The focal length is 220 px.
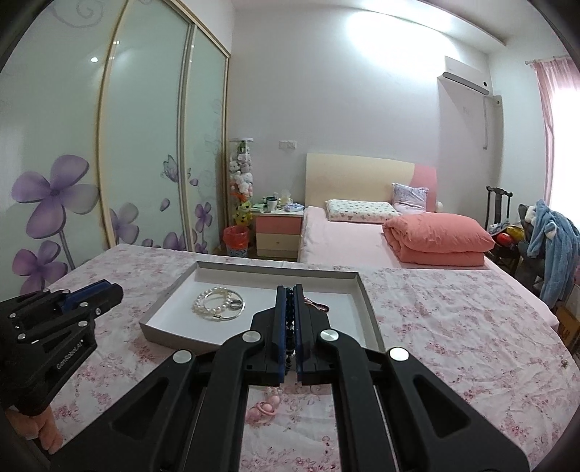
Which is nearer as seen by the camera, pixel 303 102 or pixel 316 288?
pixel 316 288

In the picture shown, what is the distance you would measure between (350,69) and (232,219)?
212.8cm

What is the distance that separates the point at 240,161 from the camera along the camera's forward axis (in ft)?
6.879

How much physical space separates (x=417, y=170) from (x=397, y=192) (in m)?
0.388

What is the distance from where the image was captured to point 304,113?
6.843 ft

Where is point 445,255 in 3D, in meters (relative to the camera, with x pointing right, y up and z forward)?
(0.923, -0.118, 1.092)

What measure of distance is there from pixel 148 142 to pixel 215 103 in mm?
1083

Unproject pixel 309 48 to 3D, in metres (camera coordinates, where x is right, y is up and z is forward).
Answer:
(0.215, 2.053, 1.819)

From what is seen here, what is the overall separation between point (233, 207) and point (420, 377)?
2.410 meters

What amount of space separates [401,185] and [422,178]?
32.2cm

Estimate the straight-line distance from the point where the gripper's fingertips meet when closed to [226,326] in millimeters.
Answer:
224

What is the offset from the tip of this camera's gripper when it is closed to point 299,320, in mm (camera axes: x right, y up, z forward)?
(3, 0, -38)

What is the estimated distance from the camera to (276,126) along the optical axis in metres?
2.155

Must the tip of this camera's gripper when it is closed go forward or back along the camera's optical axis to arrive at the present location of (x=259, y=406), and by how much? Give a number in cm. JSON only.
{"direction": "forward", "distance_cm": 5.3}

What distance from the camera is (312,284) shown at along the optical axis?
16.25 inches

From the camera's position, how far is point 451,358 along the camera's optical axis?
8.61 inches

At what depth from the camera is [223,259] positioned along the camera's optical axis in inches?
20.71

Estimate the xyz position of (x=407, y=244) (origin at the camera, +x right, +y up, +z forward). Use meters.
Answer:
(0.664, -0.052, 1.134)

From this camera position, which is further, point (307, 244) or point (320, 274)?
point (307, 244)

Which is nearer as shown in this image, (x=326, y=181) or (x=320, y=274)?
(x=320, y=274)

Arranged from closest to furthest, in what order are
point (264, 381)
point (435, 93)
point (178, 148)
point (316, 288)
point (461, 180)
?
point (264, 381) < point (316, 288) < point (178, 148) < point (435, 93) < point (461, 180)

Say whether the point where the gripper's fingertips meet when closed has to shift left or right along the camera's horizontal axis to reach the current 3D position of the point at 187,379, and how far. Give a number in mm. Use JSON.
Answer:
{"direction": "left", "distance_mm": 34}

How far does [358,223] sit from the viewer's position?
1859 millimetres

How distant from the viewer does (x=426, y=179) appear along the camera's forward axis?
2.085 m

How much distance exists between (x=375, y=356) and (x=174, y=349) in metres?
0.278

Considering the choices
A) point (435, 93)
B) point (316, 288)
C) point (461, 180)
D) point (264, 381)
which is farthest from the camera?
point (461, 180)

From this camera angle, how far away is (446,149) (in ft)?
6.561
